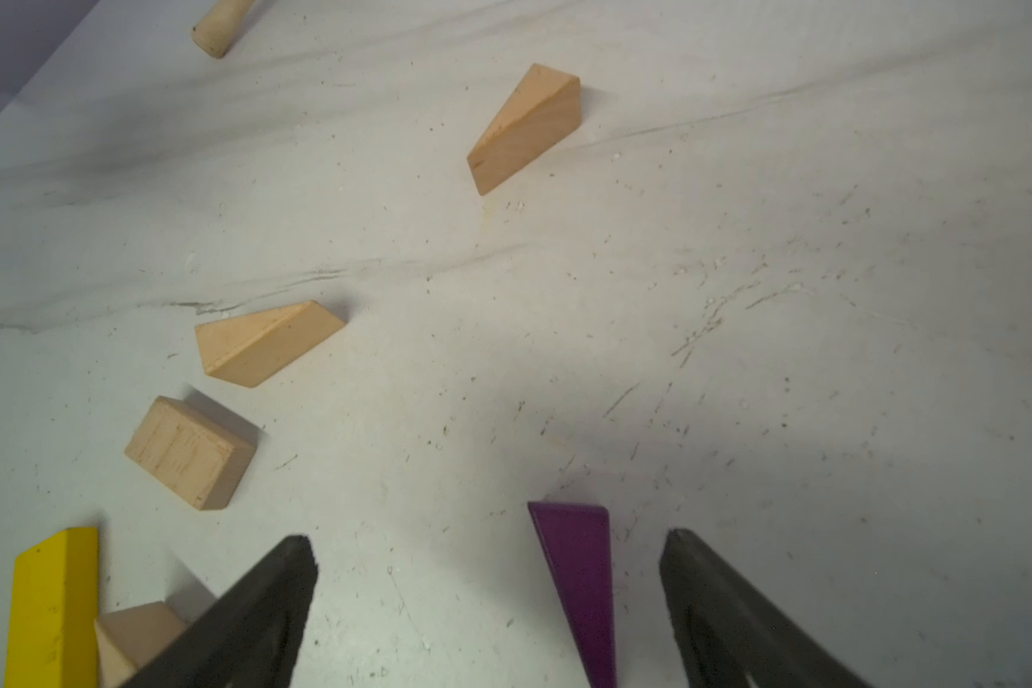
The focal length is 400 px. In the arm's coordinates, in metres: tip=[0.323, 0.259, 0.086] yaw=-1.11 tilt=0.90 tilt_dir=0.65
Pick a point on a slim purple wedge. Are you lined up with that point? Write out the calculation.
Slim purple wedge: at (578, 570)
Going straight down, the gripper lands at: (527, 541)
Error right in the picture: about 0.020 m
Error up in the picture: about -0.007 m
Picture right, in the arm's axes = (cos(yaw), sin(yaw)) = (cos(-1.11), sin(-1.11)) = (0.445, -0.896)
Picture up, in the arm's axes = (-sin(yaw), cos(yaw)) = (0.896, 0.445)
Move = error right * picture right + error up * picture up = 0.020 * (0.445, -0.896) + (-0.007) * (0.896, 0.445) = (0.003, -0.021) m
Target = tip + move = (0.323, 0.259) + (0.003, -0.021) = (0.326, 0.238) m
Distance to move = sqrt(0.003^2 + (-0.021)^2) = 0.021 m
Lined up (within 0.02 m)? 0.021 >= 0.02, so no
